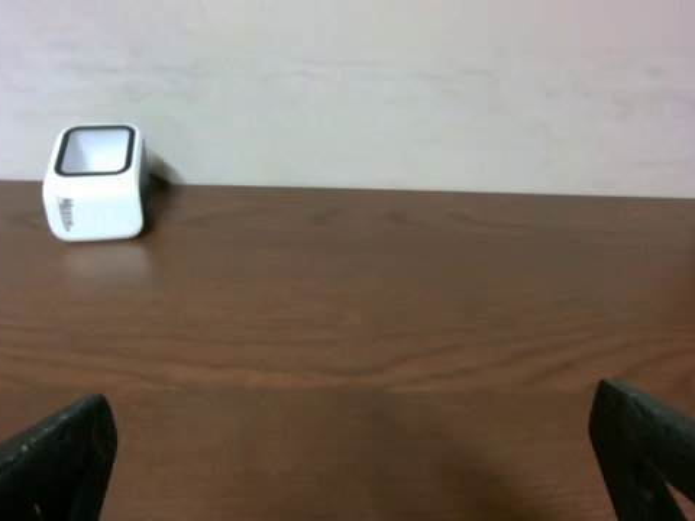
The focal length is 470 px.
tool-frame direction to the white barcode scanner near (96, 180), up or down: down
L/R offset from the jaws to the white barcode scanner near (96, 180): 10 inches left
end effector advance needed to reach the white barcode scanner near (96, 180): 14 inches
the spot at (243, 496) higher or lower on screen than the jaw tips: lower
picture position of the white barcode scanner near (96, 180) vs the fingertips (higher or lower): higher
